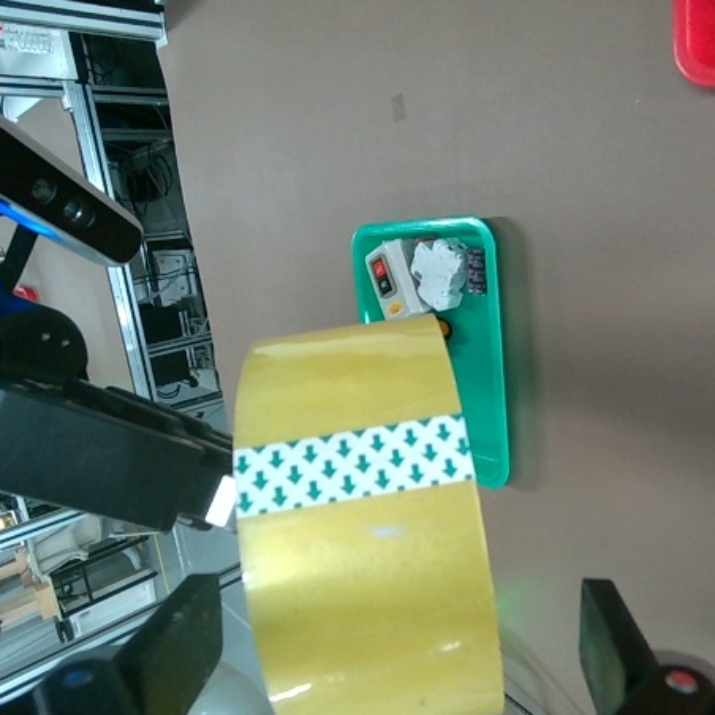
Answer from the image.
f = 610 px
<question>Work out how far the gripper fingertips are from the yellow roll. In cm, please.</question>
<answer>About 3.4cm.</answer>
